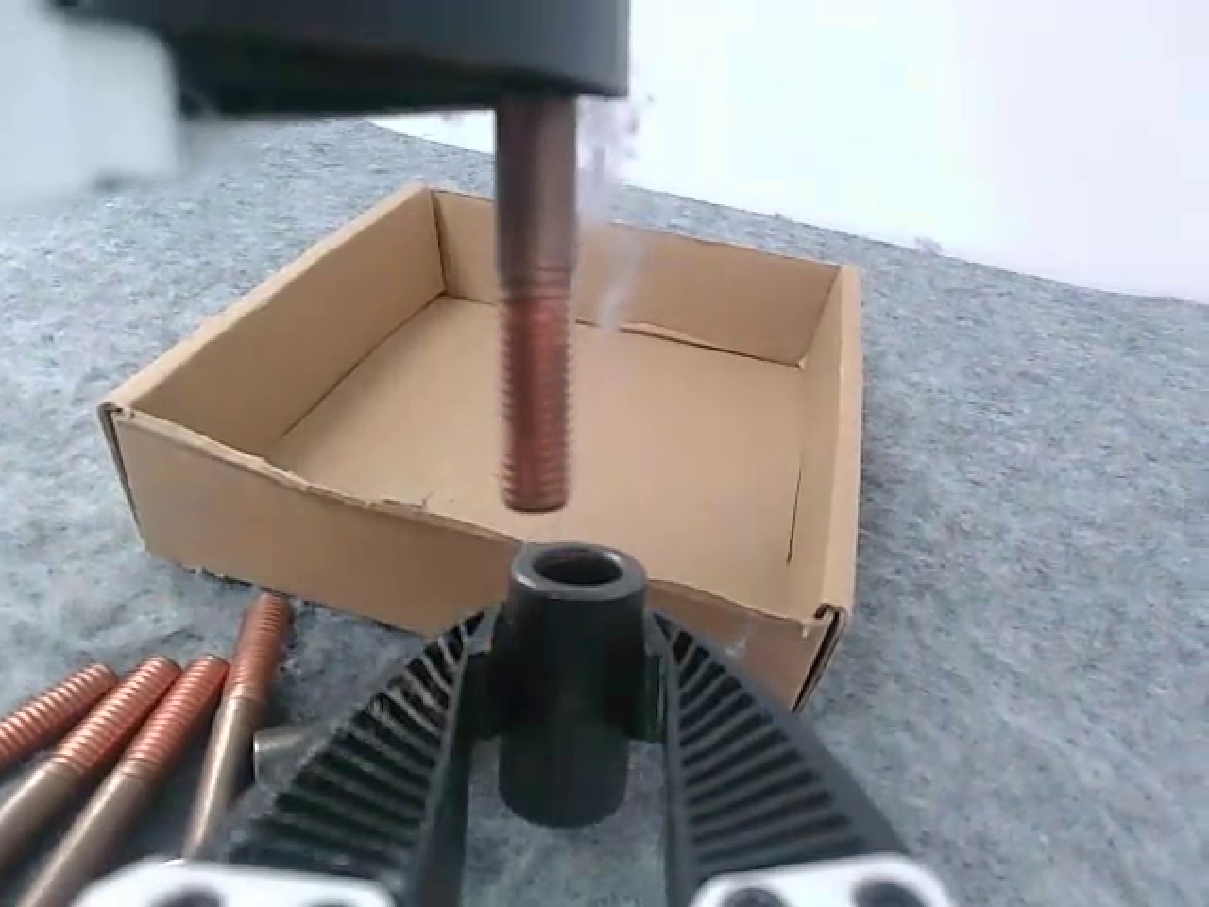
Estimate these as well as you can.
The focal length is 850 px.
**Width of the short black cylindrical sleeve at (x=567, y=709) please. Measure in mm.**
18 mm

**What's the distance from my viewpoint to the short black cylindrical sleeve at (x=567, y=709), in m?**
0.112 m

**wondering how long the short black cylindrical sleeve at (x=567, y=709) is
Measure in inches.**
1.5 in

